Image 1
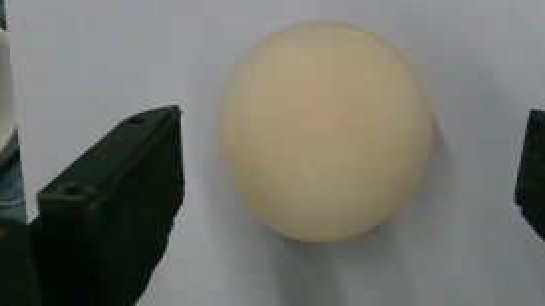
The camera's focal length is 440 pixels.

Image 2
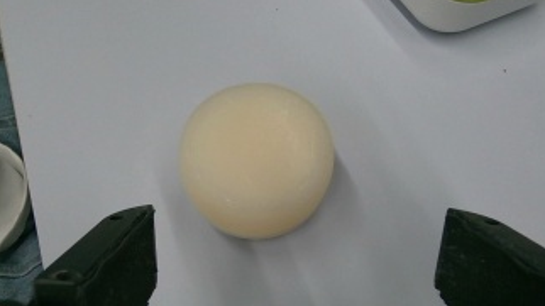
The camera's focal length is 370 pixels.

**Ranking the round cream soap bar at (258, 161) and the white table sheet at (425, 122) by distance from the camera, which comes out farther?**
My answer is the white table sheet.

